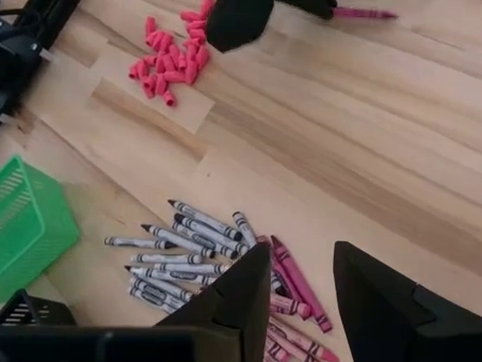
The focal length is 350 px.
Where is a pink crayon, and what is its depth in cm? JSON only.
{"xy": [280, 327], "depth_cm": 28.3}
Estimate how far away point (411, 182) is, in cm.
28.3
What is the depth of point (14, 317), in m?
0.345
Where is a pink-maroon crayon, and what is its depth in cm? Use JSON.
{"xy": [283, 256], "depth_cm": 29.9}
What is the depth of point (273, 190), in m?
0.324
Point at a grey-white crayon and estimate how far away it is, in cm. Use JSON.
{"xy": [183, 208], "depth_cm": 34.6}
